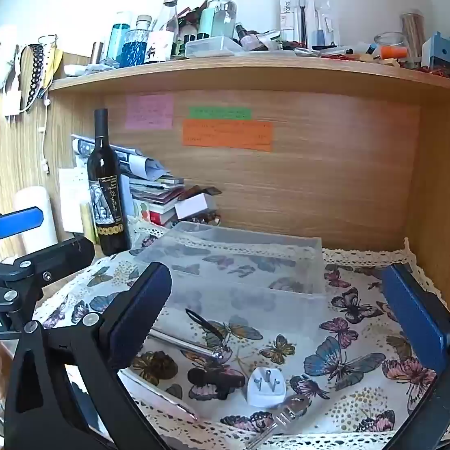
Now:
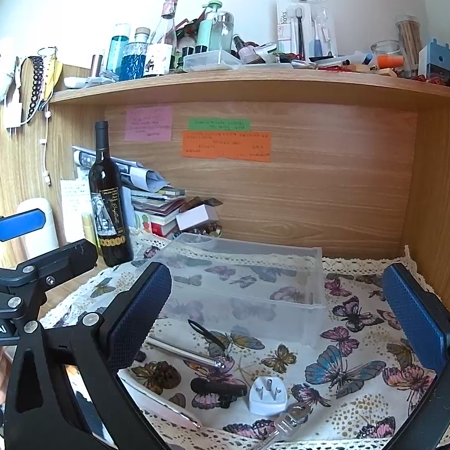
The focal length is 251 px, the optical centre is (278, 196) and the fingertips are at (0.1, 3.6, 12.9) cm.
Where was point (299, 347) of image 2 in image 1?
[298, 338]
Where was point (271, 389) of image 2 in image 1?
[269, 381]
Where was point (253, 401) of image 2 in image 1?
[251, 393]
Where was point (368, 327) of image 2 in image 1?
[368, 319]
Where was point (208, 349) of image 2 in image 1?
[206, 339]
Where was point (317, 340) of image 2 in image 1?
[316, 331]
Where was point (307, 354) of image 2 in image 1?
[306, 345]
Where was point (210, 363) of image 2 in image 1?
[208, 353]
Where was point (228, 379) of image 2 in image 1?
[225, 370]
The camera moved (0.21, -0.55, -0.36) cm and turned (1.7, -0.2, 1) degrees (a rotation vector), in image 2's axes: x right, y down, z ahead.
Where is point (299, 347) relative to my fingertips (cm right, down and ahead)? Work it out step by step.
Match in image 1: (298, 338)
Lens distortion: too large to triangulate
Estimated depth ~ 26.6 cm
Right of the camera ~ 2.6 cm
Down from the camera ~ 18.6 cm
Offset = (right, down, depth) - fingertips = (2.6, 18.6, 26.6) - (0.1, 3.6, 12.9) = (2.5, 15.0, 13.7) cm
If I closed now, would that point be between the fingertips? no
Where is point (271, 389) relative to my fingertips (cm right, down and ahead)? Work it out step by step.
Match in image 1: (269, 381)
Lens distortion: too large to triangulate
Estimated depth ~ 18.0 cm
Right of the camera ~ -0.7 cm
Down from the camera ~ 17.8 cm
Offset = (right, down, depth) - fingertips = (-0.7, 17.8, 18.0) - (0.1, 3.6, 12.9) = (-0.8, 14.2, 5.1) cm
If I closed now, would that point be between the fingertips? no
